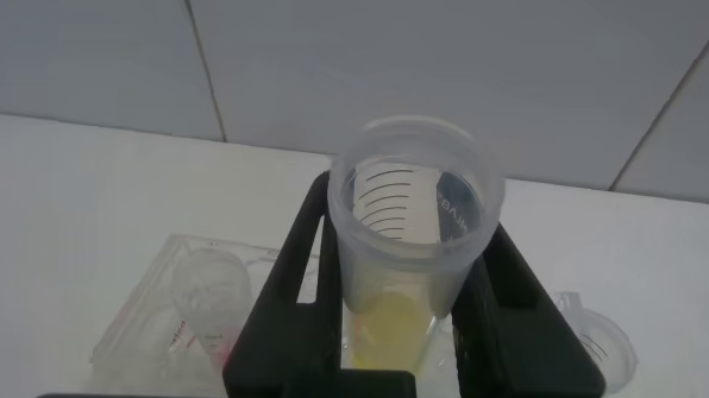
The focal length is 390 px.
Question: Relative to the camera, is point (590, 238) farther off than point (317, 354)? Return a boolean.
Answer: True

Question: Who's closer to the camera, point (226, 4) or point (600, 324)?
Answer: Point (600, 324).

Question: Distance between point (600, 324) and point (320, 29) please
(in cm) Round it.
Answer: 31cm.

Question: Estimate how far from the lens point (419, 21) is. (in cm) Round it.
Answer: 30cm.

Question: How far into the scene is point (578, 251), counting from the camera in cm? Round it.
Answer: 32cm.

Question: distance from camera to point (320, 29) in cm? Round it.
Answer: 32cm.

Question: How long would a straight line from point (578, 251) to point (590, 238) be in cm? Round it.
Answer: 2cm.

